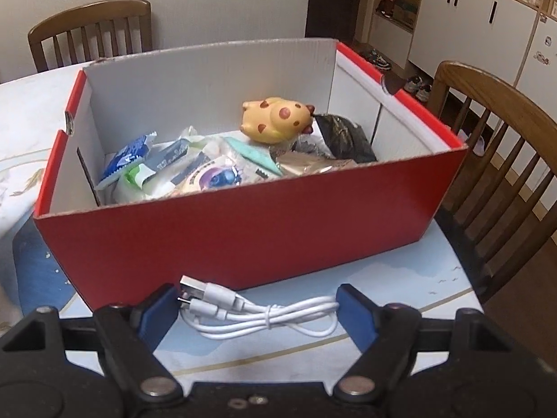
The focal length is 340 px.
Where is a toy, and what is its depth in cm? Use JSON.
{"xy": [276, 119], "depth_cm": 32.3}
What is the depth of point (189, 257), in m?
0.193
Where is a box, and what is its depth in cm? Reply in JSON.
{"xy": [266, 226], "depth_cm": 19.2}
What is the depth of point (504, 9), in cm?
122.6
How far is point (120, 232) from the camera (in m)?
0.161
